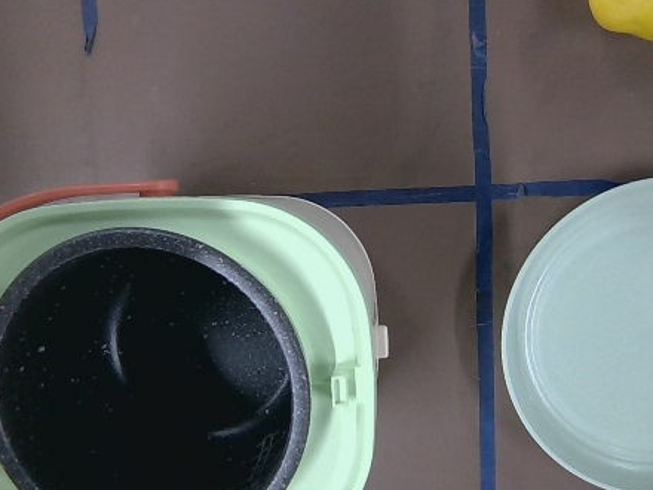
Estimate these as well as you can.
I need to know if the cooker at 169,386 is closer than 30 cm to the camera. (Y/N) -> N
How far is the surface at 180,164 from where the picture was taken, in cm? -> 45.8 cm
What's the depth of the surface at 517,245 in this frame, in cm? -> 43.6 cm
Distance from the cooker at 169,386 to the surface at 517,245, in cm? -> 22.9 cm
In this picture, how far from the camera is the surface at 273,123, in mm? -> 448 mm
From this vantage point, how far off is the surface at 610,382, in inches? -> 16.8 in
